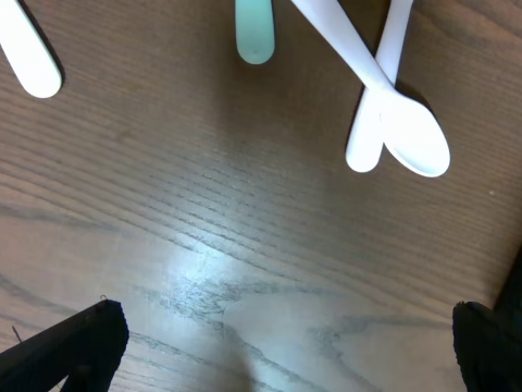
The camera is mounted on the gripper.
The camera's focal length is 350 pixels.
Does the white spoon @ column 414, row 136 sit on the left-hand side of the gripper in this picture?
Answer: No.
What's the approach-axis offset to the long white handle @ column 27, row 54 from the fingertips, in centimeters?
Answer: Around 14.5cm.
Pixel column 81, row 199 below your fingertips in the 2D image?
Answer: No.
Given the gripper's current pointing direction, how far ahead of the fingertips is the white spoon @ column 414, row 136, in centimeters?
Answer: Around 14.0cm.
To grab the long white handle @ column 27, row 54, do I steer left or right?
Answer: Left.
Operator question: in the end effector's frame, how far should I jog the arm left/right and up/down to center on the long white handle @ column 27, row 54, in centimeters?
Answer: 14.7cm to the left, 5.7cm up.
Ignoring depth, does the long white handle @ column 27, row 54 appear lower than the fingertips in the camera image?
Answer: No.
